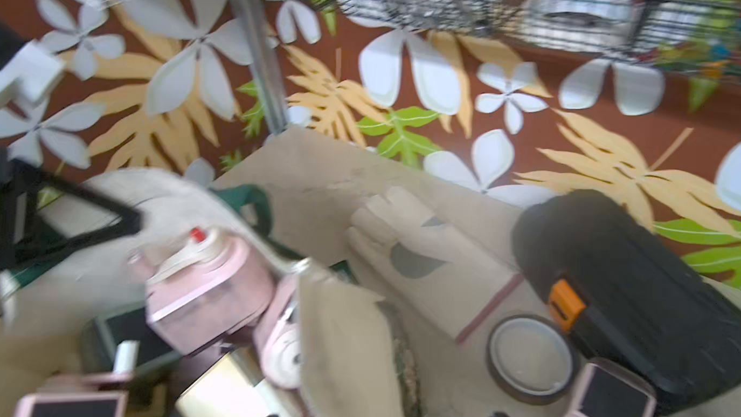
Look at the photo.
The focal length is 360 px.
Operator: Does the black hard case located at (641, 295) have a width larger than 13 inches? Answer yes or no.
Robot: No.
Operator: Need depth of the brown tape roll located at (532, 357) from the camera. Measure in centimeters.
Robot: Approximately 40.7 centimeters.
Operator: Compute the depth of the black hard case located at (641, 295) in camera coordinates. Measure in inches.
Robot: Approximately 14.7 inches.
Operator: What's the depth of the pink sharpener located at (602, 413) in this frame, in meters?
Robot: Approximately 0.294 meters.
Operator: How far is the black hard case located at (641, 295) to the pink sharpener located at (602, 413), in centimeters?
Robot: Approximately 14.0 centimeters.
